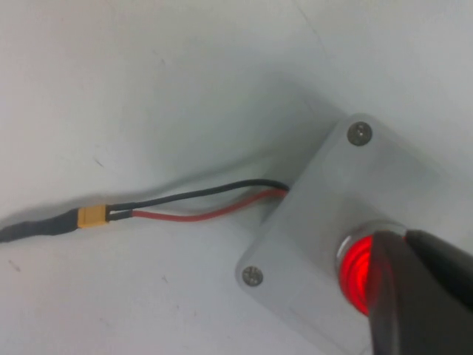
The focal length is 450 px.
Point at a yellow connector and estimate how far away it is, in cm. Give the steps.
Pixel: (93, 216)
Endpoints: (90, 206), (93, 226)
Apparent size = sqrt((93 - 90)**2 + (226 - 206)**2) = 20 px
True size ~ 1.0 cm
Distance from the camera = focal length * true size / apparent size = 450 * 1.0 / 20 = 22.5 cm
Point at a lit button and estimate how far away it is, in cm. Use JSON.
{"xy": [356, 268], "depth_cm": 12.7}
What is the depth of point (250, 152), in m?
0.21
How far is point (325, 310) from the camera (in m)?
0.14
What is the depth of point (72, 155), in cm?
22.8
